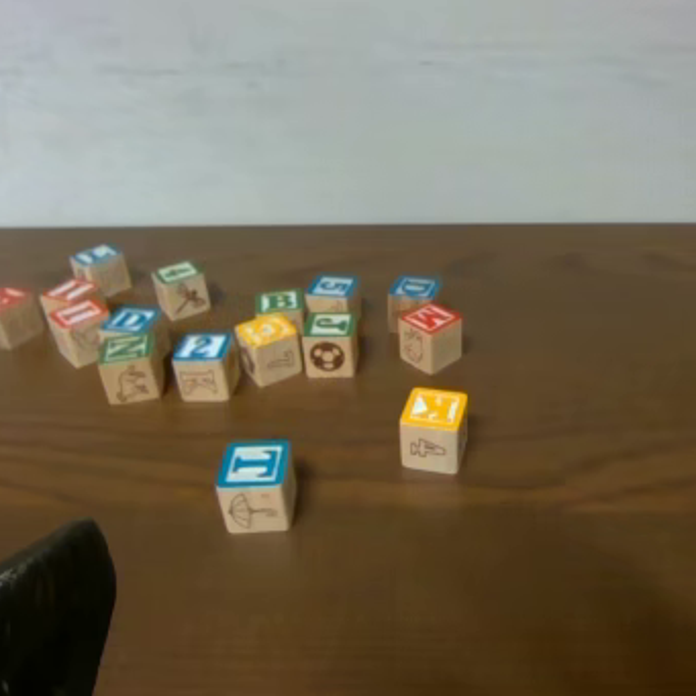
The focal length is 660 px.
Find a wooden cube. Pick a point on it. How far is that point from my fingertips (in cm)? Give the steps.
Where the fingertips would meet: at (426, 568), depth ≈ 9.5 cm
Wooden cube: at (256, 474), depth ≈ 30.1 cm
Ahead = object depth - fingertip depth = 30.1 - 9.5 = 20.6 cm
Right of the fingertips ≈ -7.8 cm
Down from the fingertips ≈ 3.3 cm
Straight-line distance = sqrt(ahead^2 + right^2 + down^2) = sqrt(20.6^2 + (-7.8)^2 + 3.3^2) = 22.3 cm
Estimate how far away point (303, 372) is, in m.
0.420
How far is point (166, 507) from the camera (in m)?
0.325
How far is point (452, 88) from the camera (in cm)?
54.5
